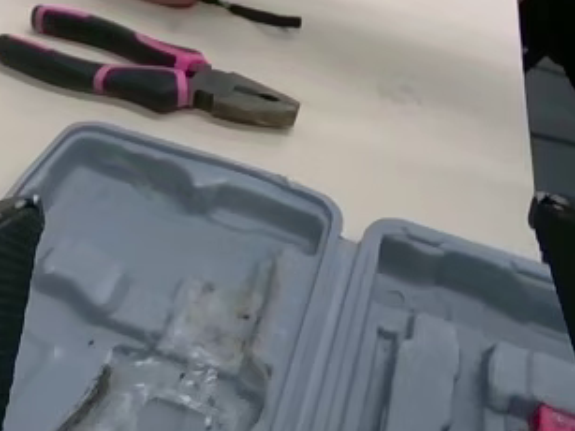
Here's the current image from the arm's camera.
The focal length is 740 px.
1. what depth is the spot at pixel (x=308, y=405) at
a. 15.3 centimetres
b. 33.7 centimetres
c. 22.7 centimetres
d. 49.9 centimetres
c. 22.7 centimetres
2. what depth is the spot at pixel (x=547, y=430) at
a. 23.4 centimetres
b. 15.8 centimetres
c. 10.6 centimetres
a. 23.4 centimetres
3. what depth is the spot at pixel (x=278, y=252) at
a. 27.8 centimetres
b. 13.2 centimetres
a. 27.8 centimetres
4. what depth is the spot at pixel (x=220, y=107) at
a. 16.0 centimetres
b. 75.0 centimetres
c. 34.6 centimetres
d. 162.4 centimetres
c. 34.6 centimetres
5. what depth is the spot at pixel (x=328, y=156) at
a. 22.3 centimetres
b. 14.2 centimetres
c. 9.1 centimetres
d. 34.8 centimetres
d. 34.8 centimetres
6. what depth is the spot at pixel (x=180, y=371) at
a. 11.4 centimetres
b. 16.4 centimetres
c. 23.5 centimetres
c. 23.5 centimetres
